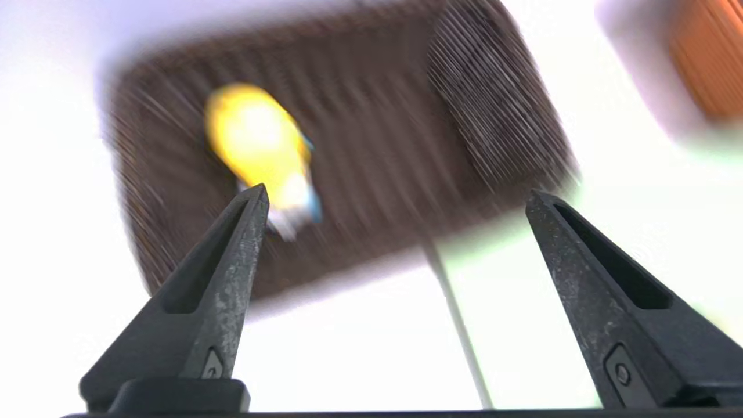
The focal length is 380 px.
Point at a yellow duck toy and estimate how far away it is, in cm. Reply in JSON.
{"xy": [262, 146], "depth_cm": 24.5}
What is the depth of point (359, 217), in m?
0.34
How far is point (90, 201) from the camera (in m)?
0.35
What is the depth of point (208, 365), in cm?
7.0
